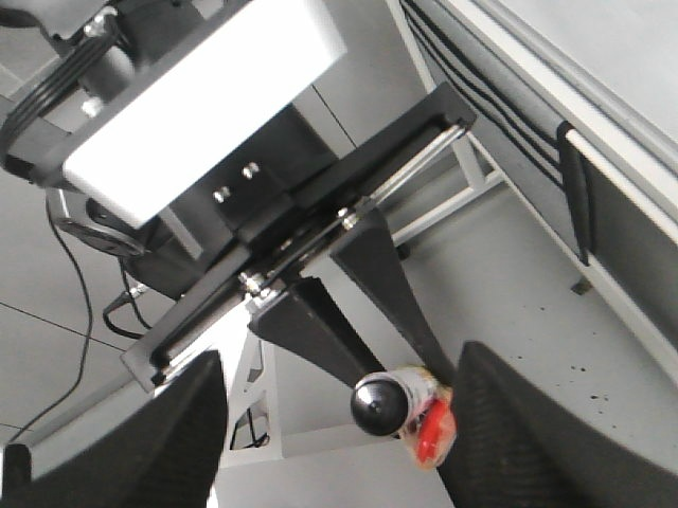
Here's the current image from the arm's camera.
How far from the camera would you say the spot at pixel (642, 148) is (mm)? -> It's about 361 millimeters away.
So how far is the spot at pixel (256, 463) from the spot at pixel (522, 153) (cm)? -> My estimate is 47.0 centimeters.
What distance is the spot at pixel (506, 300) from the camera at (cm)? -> Close to 118.9 centimeters.
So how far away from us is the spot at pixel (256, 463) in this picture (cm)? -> It's roughly 58.9 centimeters from the lens.
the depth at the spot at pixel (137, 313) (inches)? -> Close to 23.3 inches.
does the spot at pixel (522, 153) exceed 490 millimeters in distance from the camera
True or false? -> True
